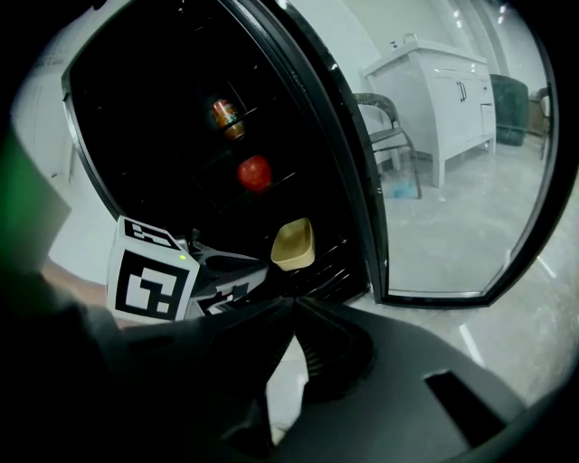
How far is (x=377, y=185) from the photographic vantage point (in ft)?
0.54

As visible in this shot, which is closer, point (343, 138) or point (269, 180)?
point (343, 138)

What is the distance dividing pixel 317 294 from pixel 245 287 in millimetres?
318

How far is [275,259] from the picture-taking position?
1.108ft

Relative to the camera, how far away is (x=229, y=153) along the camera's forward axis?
37.6cm

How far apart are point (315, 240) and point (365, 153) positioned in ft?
0.84

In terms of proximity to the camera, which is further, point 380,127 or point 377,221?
point 377,221

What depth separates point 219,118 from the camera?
0.26 metres

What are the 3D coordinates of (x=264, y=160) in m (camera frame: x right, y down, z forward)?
(-0.061, -0.148, 0.273)

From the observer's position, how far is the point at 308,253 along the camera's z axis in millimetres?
308

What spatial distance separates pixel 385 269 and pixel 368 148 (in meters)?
0.26

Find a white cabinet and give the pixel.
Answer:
(443, 95)

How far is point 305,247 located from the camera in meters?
0.35

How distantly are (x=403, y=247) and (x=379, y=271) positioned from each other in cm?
7.9

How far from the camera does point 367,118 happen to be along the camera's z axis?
0.12 meters

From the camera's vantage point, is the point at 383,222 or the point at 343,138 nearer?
the point at 343,138

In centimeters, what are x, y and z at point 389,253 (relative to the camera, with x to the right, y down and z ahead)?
(19.8, 5.0, 24.4)

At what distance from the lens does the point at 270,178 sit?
0.29 meters
